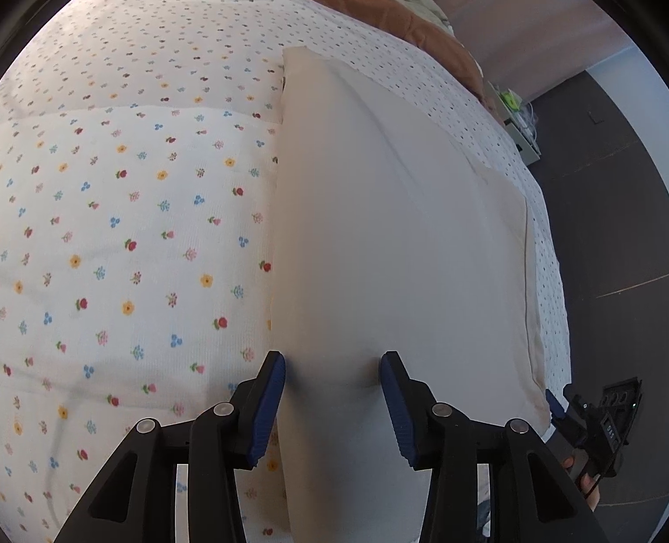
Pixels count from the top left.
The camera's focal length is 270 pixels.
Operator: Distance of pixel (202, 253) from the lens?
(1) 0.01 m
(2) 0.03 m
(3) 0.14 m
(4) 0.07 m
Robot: 3
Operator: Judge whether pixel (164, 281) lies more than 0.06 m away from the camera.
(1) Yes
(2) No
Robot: 1
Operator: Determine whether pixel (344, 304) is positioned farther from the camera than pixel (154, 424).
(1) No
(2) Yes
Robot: 2
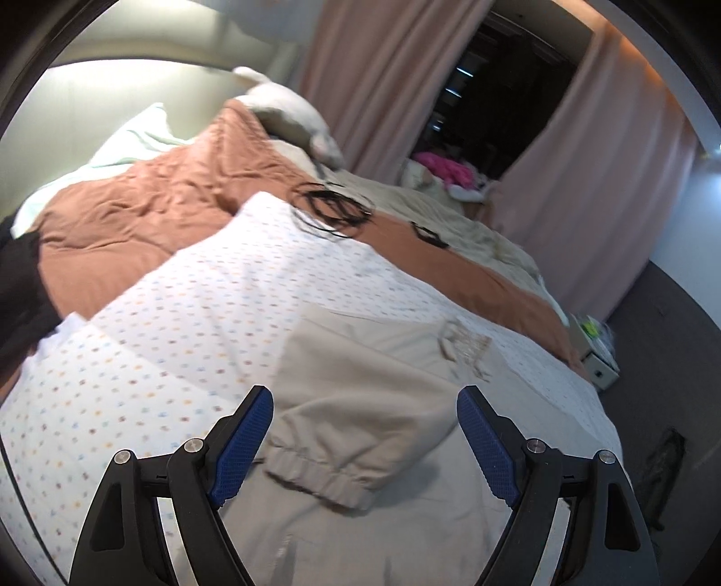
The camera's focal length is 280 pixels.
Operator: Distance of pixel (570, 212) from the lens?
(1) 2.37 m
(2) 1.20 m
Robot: 2
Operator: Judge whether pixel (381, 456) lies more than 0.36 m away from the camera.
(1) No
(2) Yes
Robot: 1
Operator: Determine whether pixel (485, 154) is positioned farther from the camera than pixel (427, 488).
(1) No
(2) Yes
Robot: 2
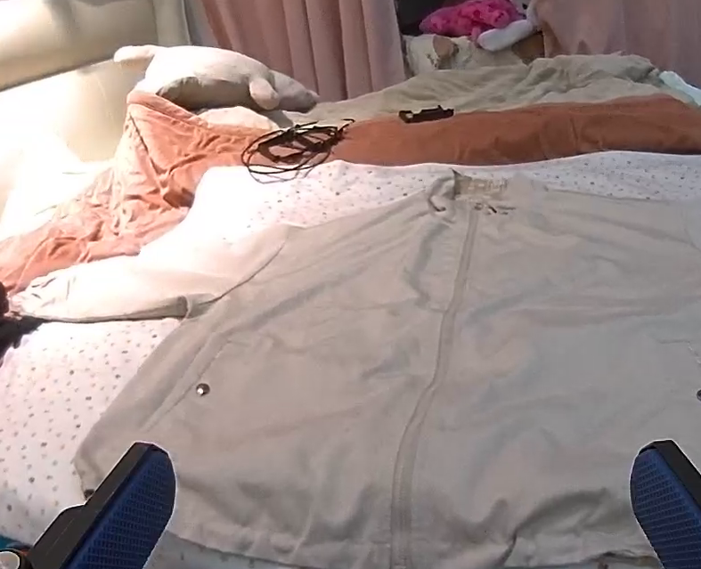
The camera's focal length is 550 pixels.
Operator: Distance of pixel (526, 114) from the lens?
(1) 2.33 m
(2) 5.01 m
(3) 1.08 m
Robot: 3
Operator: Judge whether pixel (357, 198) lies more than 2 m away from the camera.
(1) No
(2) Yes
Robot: 1
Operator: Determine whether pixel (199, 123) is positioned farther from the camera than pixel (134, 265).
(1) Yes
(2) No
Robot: 1
